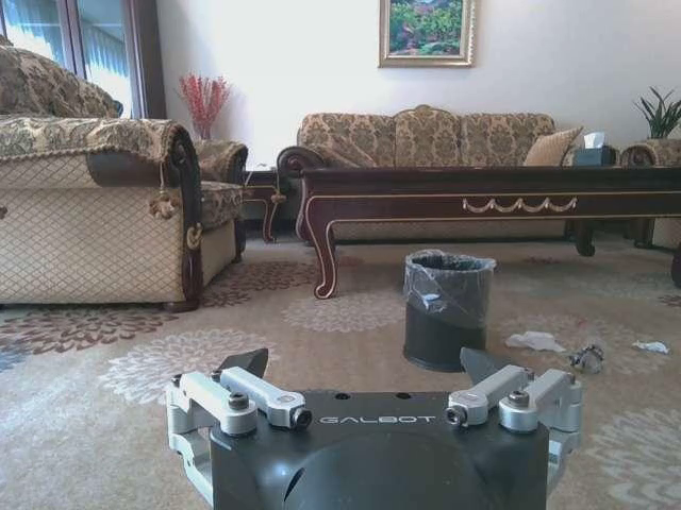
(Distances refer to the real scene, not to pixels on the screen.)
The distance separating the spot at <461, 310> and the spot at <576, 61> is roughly 11.5 ft.
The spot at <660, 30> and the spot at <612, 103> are 2.2 ft apart.
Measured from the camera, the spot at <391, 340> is 4.1 ft away.
